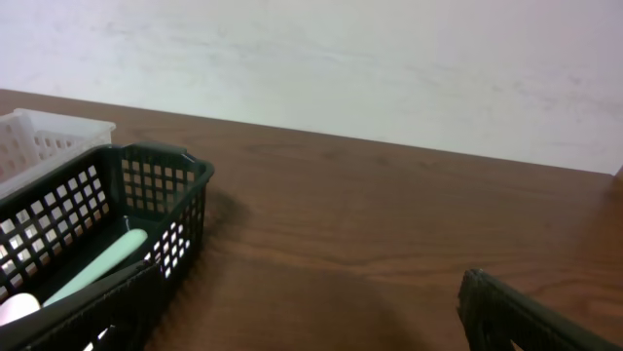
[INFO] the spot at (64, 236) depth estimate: 282 millimeters
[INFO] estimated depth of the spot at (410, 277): 328 millimeters
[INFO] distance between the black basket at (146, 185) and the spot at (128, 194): 27 millimeters
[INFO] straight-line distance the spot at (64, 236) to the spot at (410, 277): 333 millimeters
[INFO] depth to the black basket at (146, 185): 332 millimeters
